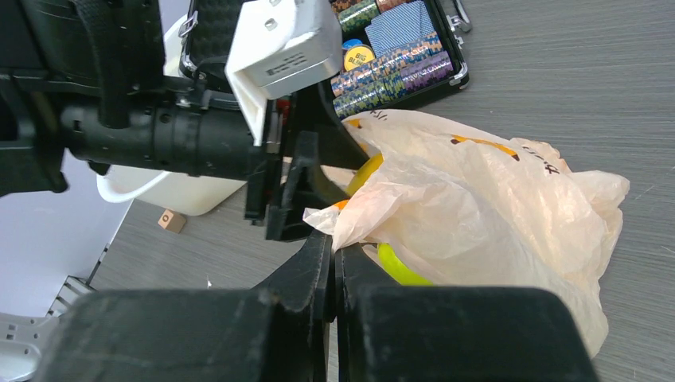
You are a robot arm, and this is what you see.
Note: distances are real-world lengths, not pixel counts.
the spot at pixel 201,90–the spot at pixel 256,173 distance - 61 mm
the spot at pixel 234,185 or the spot at pixel 201,90 nearer camera - The spot at pixel 201,90
larger camera distance the spot at pixel 357,86 or the spot at pixel 200,153 - The spot at pixel 357,86
the spot at pixel 318,169 or the spot at pixel 503,98 in front - The spot at pixel 318,169
sensor-to-spot at pixel 256,173 distance - 209 mm
the spot at pixel 357,86–the spot at pixel 200,153 distance - 356 mm
distance from the spot at pixel 234,185 to the spot at pixel 318,169 - 407 mm
